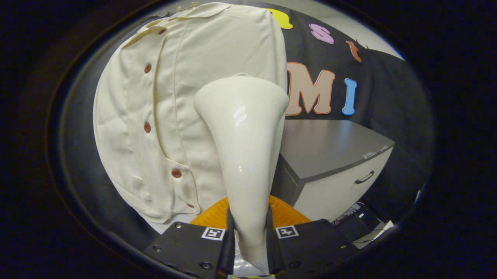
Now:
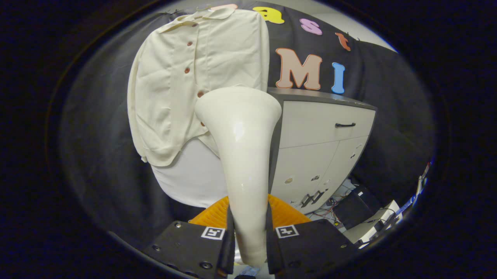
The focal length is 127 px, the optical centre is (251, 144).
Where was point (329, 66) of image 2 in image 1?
[342, 83]
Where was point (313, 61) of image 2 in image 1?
[325, 78]
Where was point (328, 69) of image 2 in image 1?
[340, 88]
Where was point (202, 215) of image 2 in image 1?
on the gripper
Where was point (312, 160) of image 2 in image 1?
[319, 214]
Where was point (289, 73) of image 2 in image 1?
[298, 95]
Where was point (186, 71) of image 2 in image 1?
[146, 127]
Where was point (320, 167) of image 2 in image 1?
[326, 214]
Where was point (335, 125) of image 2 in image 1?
[353, 182]
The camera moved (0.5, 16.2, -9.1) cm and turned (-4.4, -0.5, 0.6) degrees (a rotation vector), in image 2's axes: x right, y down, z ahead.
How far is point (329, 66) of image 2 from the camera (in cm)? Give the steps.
Match in image 1: (342, 83)
Lens distortion: too large to triangulate
Estimated depth ≈ 59.3 cm
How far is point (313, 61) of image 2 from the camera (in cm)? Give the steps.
Match in image 1: (325, 78)
Lens distortion: too large to triangulate
Estimated depth ≈ 56.5 cm
